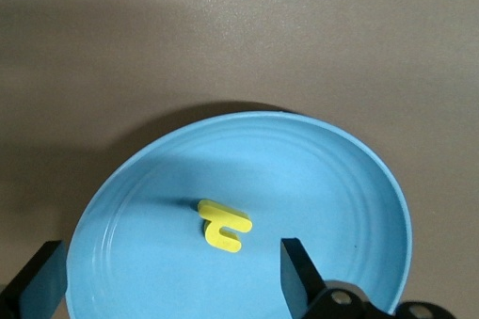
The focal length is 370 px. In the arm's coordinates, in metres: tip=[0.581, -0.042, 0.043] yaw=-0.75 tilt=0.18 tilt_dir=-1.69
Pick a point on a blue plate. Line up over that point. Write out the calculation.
Blue plate: pixel (146, 275)
Going straight down, the gripper lands at: (169, 199)
Gap right in the image ≈ -0.016 m
Gap up in the image ≈ -0.049 m
Image right, in the arm's axes = (cos(yaw), sin(yaw)) = (cos(-0.75), sin(-0.75)) = (0.732, -0.682)
Image up, in the arm's axes = (-sin(yaw), cos(yaw)) = (0.682, 0.732)
Move = gap right * image right + gap up * image up = -0.016 * (0.732, -0.682) + (-0.049) * (0.682, 0.732) = (-0.045, -0.025) m
Goal = tip + move = (0.581, -0.042) + (-0.045, -0.025) = (0.536, -0.067) m
Length of the move = sqrt((-0.045)^2 + (-0.025)^2) = 0.051 m
Already lined up (within 0.02 m)? 0.051 >= 0.02, so no
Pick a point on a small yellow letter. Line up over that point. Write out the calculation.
Small yellow letter: pixel (219, 217)
Going straight down, the gripper lands at: (169, 199)
Gap right in the image ≈ 0.027 m
Gap up in the image ≈ -0.010 m
Image right, in the arm's axes = (cos(yaw), sin(yaw)) = (cos(-0.75), sin(-0.75)) = (0.732, -0.682)
Image up, in the arm's axes = (-sin(yaw), cos(yaw)) = (0.682, 0.732)
Move = gap right * image right + gap up * image up = 0.027 * (0.732, -0.682) + (-0.010) * (0.682, 0.732) = (0.013, -0.026) m
Goal = tip + move = (0.581, -0.042) + (0.013, -0.026) = (0.594, -0.068) m
Length of the move = sqrt(0.013^2 + (-0.026)^2) = 0.029 m
Already lined up (within 0.02 m)? 0.029 >= 0.02, so no
